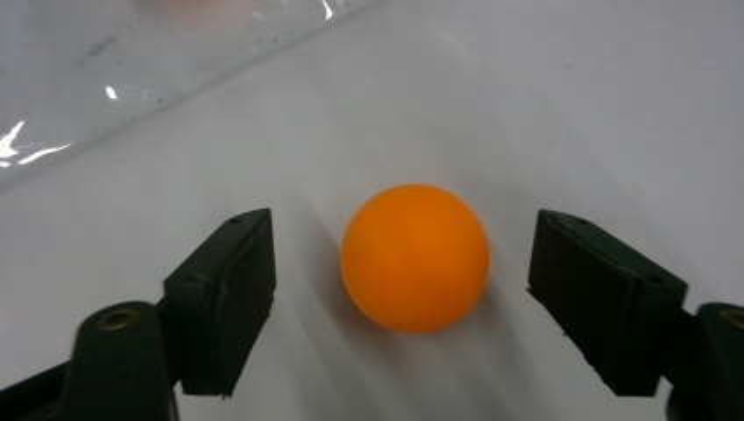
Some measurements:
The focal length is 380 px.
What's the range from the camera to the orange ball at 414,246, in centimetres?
9 centimetres
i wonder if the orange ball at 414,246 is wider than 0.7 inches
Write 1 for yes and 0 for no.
1
